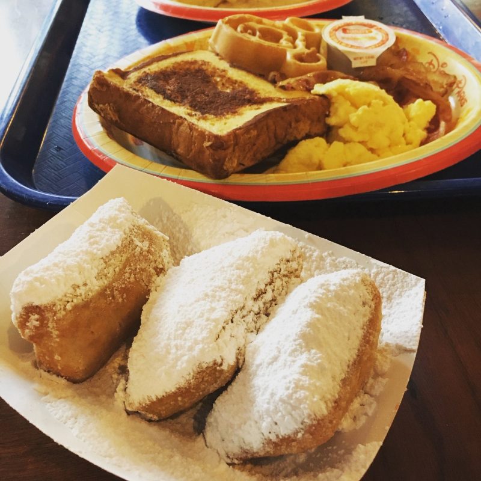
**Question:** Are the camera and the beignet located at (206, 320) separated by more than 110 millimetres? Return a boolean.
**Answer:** true

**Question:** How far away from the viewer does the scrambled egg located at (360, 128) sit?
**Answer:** The scrambled egg located at (360, 128) has a depth from the camera of 355 millimetres.

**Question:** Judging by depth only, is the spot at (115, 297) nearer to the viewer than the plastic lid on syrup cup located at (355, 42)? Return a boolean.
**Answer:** true

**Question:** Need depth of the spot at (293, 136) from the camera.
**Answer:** From the lens, the spot at (293, 136) is about 359 millimetres away.

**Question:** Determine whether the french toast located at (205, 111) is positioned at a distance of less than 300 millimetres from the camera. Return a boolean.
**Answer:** false

